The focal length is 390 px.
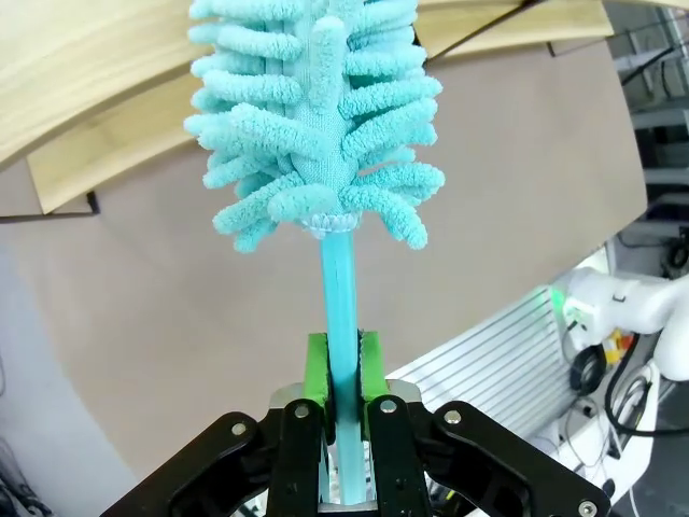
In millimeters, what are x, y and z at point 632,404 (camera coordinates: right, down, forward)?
(851, 416, 902)

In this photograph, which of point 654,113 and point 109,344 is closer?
point 109,344

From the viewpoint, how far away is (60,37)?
0.13m

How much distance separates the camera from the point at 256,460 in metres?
0.09

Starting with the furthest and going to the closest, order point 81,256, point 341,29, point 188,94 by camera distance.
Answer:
point 81,256 → point 188,94 → point 341,29

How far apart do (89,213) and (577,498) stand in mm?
541

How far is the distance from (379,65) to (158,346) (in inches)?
19.56

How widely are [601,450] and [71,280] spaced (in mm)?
1303

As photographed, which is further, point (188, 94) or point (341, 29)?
point (188, 94)

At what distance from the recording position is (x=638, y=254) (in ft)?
6.74

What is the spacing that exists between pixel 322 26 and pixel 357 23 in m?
0.01

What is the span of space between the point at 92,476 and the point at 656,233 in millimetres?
2853

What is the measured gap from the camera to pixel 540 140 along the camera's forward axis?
24.38 inches

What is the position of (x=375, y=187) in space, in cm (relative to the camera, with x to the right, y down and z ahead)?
(0.7, -2.1, 10.4)

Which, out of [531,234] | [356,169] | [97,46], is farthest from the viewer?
[531,234]

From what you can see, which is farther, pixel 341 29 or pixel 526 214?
pixel 526 214

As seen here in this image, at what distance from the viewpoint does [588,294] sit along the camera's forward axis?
2.608 feet

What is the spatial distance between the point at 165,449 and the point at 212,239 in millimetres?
327

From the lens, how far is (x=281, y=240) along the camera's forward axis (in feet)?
1.68

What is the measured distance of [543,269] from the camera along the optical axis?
2.159 ft

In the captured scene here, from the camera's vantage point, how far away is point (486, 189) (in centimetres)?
59.7

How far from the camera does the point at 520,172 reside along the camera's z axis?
0.61m

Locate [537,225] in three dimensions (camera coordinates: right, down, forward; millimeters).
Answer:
(337, -71, 640)
